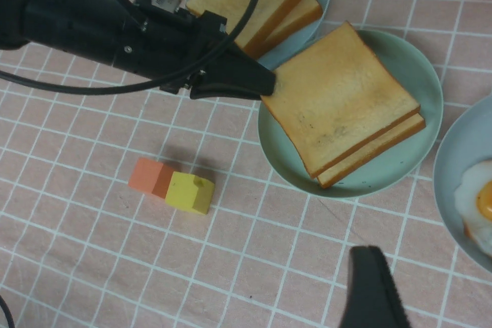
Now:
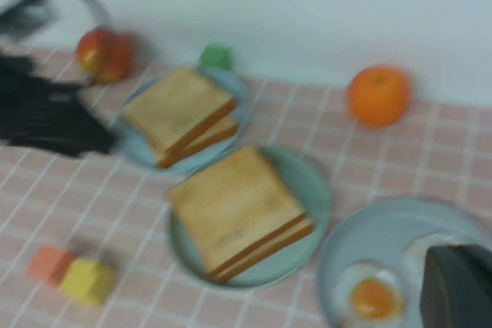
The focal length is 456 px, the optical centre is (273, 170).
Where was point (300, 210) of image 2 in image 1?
[415, 101]
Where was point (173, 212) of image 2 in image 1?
[263, 111]
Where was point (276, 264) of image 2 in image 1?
[384, 166]
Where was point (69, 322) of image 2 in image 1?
[178, 232]
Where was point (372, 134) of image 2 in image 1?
out of view
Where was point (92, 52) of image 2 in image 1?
out of view
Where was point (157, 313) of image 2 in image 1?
[263, 221]
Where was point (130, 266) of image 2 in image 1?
[228, 175]
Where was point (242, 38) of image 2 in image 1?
out of view
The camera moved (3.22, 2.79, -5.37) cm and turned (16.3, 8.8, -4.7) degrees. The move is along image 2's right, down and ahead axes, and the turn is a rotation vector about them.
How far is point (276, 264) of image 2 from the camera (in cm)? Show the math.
Match in image 1: (384, 166)
Lens distortion: small
Corrected for the turn = (384, 166) rotated by (-16.3, -8.8, 4.7) degrees = (309, 304)
Parallax in y = 304 − 264 = 40 px
Pixels from centre = 304 − 170 = 134 px
Depth = (focal length × move down − pixels from centre × move ahead) / parallax = (456 × 2.79 − 134 × (-5.37)) / 40 = (1272.24 − (-719.58)) / 40 = 1991.82 / 40 = 49.8 cm
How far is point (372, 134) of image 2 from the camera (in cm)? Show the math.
Match in image 1: out of view, so can't triangulate
Depth ≈ 58.8 cm
